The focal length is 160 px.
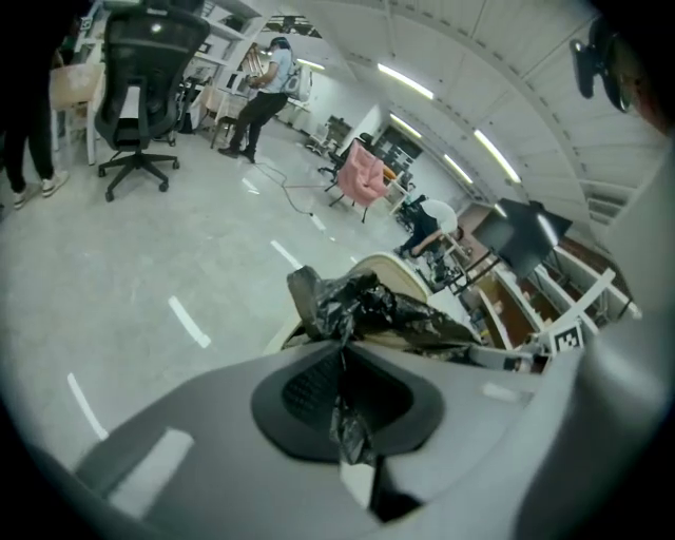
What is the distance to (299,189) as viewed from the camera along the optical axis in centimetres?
183.8

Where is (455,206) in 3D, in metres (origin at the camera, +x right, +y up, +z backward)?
(4.002, 2.047, -4.610)

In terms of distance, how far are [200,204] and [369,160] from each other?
2288 millimetres

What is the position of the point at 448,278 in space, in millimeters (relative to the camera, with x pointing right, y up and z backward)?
(1784, -223, -2293)

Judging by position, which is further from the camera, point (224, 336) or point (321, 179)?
point (321, 179)

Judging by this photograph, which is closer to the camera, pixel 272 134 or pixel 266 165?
pixel 266 165

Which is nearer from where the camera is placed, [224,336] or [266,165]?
[224,336]

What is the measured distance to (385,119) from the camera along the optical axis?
402.0cm

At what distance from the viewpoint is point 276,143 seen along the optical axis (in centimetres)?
287.1

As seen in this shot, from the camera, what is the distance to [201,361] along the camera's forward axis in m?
0.42

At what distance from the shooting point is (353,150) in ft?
6.25

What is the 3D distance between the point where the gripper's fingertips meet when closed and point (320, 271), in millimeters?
1015

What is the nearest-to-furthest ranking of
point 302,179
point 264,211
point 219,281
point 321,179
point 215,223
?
point 219,281 < point 215,223 < point 264,211 < point 302,179 < point 321,179

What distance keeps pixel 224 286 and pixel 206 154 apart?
1638 millimetres

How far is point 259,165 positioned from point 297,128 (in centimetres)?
426.7

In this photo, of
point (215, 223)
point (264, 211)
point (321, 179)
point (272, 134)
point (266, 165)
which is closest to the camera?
point (215, 223)

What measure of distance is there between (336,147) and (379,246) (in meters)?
2.44

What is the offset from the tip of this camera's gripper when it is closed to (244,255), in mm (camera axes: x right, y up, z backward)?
(-547, 108, -717)

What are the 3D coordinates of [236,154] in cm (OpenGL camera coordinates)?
(-125.0, 135.8, -151.6)

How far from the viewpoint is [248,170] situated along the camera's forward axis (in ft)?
4.79

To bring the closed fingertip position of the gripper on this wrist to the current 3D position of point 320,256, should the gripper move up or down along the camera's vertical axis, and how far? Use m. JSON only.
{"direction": "up", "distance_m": 0.120}

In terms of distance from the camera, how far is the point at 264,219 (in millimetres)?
1116

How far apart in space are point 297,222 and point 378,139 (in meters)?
5.16

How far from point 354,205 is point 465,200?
4.47m

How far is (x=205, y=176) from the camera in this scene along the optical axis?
100.2 cm

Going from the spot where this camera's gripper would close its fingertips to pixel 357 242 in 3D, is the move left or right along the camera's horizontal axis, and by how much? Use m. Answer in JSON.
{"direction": "right", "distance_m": 0.195}

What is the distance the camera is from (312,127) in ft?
13.80
